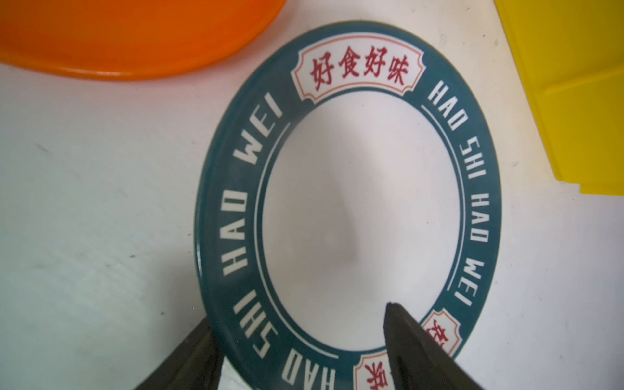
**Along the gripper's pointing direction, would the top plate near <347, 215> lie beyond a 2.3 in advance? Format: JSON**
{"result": false}

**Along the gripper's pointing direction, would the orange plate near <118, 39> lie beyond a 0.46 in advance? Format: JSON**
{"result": true}

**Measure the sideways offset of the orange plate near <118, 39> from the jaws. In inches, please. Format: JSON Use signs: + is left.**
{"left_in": 2.3}

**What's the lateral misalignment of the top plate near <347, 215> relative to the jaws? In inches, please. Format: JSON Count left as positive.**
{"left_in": -0.8}

